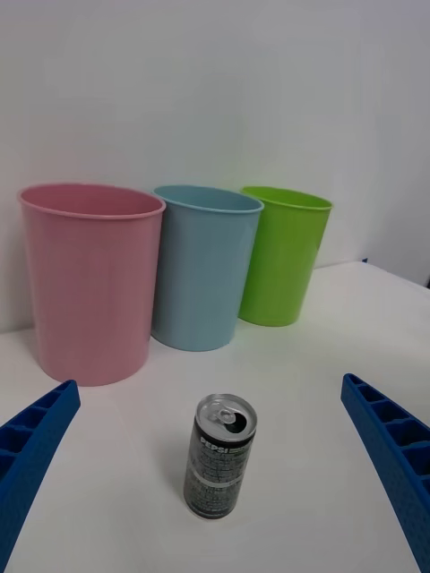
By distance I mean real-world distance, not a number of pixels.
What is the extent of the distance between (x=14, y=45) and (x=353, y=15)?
58.8 centimetres

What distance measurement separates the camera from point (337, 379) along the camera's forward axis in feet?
1.713

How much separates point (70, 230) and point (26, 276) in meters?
0.201

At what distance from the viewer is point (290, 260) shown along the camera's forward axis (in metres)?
0.584

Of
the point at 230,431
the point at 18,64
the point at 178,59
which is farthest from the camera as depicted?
the point at 178,59

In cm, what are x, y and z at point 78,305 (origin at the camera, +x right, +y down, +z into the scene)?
(-15.1, 1.9, 39.1)

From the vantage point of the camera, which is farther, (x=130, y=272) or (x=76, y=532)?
(x=130, y=272)

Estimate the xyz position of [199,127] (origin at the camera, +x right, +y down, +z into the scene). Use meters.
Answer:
(-0.023, -0.255, 0.556)

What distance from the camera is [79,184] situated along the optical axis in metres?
0.469

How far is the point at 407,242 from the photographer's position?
1168 mm

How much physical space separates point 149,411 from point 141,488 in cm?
10.0

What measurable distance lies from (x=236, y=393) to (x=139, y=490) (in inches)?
7.00

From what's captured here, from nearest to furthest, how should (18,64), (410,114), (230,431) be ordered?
(230,431), (18,64), (410,114)

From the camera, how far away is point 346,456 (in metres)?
0.393

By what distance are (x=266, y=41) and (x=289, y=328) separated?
1.577 feet

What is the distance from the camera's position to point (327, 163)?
770mm

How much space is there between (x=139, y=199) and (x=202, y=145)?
0.562 feet

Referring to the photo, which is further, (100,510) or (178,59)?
(178,59)

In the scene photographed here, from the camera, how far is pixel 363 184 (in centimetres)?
88.4

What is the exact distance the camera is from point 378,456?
118 mm

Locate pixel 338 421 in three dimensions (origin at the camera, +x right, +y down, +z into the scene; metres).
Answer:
(0.157, 0.168, 0.442)

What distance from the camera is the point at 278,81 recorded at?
60.4cm

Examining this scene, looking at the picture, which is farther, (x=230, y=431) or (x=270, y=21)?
(x=270, y=21)
